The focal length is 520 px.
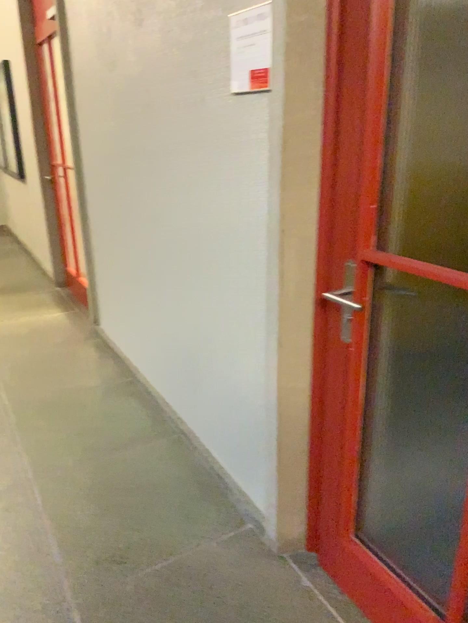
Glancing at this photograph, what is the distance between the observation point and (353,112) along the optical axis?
1241 millimetres

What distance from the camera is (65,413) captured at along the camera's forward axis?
267 cm

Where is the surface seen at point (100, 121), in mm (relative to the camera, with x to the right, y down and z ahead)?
(-735, -1013, 2859)

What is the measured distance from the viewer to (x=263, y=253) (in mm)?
1578

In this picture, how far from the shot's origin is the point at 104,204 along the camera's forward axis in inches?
121

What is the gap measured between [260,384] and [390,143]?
2.91ft

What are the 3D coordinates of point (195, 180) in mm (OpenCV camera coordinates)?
(-142, -466, 1934)

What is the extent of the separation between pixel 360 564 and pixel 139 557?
2.48 feet

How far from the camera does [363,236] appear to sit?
1.29 meters

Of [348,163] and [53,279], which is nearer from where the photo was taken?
[348,163]

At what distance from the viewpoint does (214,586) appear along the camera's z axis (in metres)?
1.67

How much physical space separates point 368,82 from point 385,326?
26.0 inches

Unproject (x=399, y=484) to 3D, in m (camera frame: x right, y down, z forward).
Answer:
(0.64, 0.69, 1.99)

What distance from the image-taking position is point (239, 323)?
1.83m

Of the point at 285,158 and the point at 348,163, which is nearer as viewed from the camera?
the point at 348,163

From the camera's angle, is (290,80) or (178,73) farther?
(178,73)

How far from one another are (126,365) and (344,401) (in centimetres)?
196

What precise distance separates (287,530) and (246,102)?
141 cm

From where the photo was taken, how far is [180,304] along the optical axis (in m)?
2.28

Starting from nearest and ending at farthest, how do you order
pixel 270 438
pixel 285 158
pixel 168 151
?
1. pixel 285 158
2. pixel 270 438
3. pixel 168 151

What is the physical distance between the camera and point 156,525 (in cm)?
192

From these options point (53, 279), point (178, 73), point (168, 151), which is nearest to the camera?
point (178, 73)

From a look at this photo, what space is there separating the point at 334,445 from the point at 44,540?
112cm
